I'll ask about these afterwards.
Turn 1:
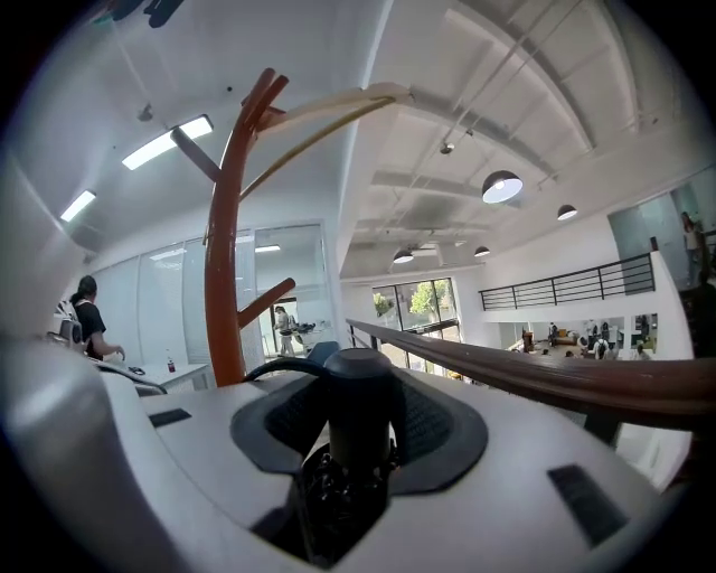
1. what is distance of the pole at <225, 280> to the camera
Depth: 0.15 m.
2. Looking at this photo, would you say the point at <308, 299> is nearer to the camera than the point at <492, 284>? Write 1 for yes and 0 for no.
1
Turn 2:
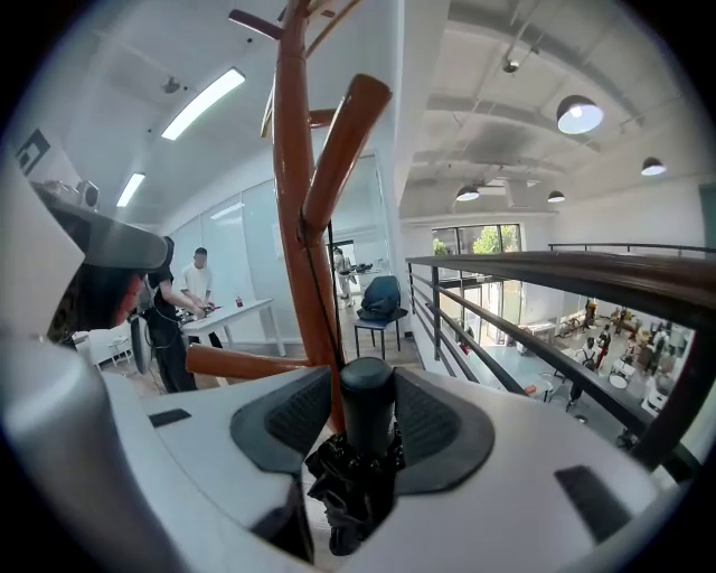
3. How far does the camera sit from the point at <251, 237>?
2.20 m from the camera.
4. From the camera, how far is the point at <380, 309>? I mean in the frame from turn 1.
5.79 m, roughly.
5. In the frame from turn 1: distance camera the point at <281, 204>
Estimated at 2.14 m.
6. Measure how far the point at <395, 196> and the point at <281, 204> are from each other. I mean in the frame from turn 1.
I get 2.39 m.
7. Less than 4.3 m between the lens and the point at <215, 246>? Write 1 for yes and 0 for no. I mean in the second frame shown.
1
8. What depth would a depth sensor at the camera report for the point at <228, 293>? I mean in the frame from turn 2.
Maybe 2.43 m.
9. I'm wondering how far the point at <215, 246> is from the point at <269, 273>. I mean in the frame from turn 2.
1.29 m or so.
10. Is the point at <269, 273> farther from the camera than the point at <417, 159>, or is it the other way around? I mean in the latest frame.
The point at <417, 159> is farther.
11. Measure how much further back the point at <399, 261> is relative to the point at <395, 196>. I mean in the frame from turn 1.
It's 0.88 m farther away.
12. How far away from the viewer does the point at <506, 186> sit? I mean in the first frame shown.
Close to 1.37 m.
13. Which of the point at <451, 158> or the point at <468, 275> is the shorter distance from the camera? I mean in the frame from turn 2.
Should be the point at <451, 158>.
